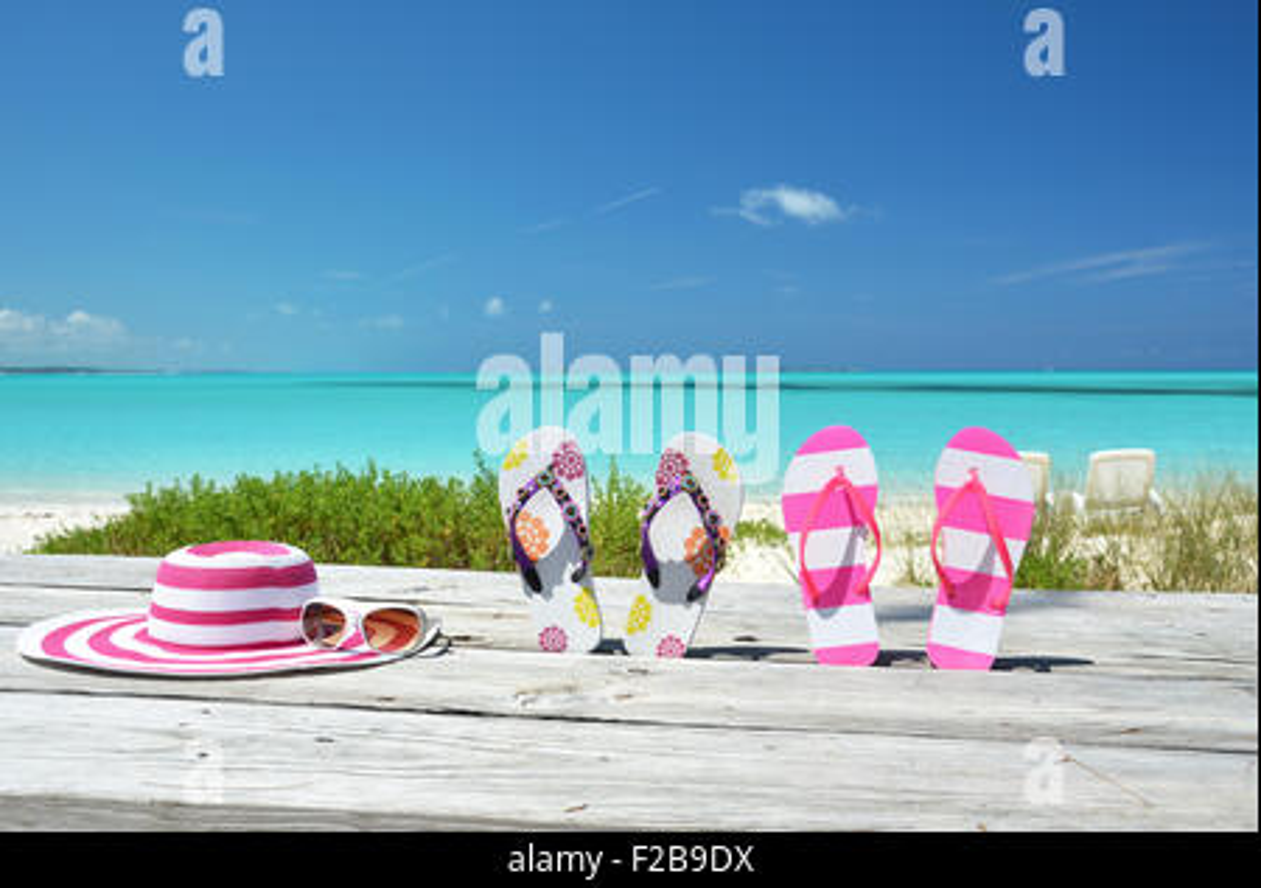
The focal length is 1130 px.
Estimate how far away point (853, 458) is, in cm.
120.5
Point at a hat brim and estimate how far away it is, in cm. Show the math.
Position in the image: (166, 656)
Opposite edges: (18, 640), (404, 654)
Size in pixels = sqrt((404 - 18)^2 + (654 - 640)^2) = 386 px
Physical size: about 40.6 cm
Depth = focal length * physical size / size in pixels = 1130 * 40.6 / 386 = 118.9 cm
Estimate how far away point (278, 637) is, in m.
1.19
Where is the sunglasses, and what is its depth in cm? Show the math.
Position in the image: (368, 626)
Opposite edges: (304, 620), (438, 628)
Size in pixels = sqrt((438 - 304)^2 + (628 - 620)^2) = 134 px
Physical size: about 15.0 cm
Depth = focal length * physical size / size in pixels = 1130 * 15.0 / 134 = 126.5 cm
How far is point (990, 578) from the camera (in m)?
1.18
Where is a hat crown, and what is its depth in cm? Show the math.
Position in the image: (231, 595)
Opposite edges: (149, 606), (318, 584)
Size in pixels = sqrt((318 - 149)^2 + (606 - 584)^2) = 170 px
Physical size: about 17.6 cm
Depth = focal length * physical size / size in pixels = 1130 * 17.6 / 170 = 117.0 cm
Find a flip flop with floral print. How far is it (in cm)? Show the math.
Position in the image: (553, 539)
Opposite edges: (536, 429), (570, 651)
Size in pixels = sqrt((570 - 536)^2 + (651 - 429)^2) = 225 px
Physical size: about 24.3 cm
Depth = focal length * physical size / size in pixels = 1130 * 24.3 / 225 = 122.0 cm
